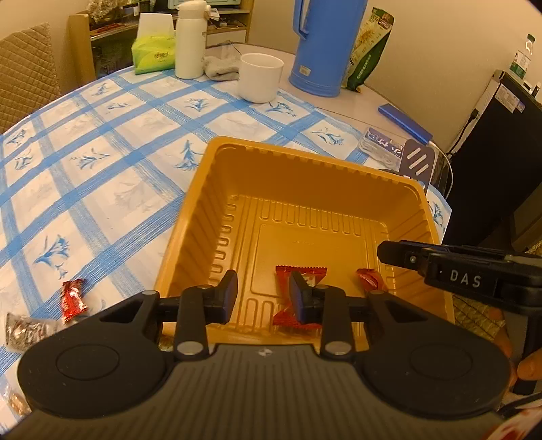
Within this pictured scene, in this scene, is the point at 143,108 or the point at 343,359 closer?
the point at 343,359

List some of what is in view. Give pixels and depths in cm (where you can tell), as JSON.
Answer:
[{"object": "white flask", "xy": [189, 36], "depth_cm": 41.5}, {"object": "blue jug", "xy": [325, 43], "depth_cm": 44.5}, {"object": "white cup", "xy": [260, 81], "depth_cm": 42.0}, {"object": "small red candy", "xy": [368, 277], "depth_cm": 25.4}, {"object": "silver wrapper", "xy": [24, 329]}, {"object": "gold plastic tray", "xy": [304, 156], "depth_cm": 27.8}]

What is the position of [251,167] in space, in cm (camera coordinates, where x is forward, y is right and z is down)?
(28.9, -1.5, -5.4)

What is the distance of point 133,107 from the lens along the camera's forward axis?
1.325 feet

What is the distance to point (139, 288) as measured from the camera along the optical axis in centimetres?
22.2

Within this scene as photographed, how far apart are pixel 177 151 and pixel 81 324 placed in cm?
32.1

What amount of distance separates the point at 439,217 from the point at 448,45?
0.809 meters

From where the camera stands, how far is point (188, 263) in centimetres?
20.3

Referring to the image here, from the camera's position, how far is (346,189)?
29.7cm

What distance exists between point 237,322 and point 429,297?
0.200m

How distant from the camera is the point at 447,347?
0.161 feet

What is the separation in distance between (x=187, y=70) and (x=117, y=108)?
0.181 meters

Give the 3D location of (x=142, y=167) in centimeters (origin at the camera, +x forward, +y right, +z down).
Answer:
(31.8, -16.9, -6.5)

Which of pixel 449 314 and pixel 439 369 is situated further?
pixel 449 314

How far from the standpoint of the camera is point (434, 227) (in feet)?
0.810

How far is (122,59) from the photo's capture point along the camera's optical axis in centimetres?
103.6

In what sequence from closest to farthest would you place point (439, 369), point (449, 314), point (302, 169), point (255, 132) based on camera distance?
point (439, 369) < point (449, 314) < point (302, 169) < point (255, 132)

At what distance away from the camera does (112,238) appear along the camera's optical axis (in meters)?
0.248
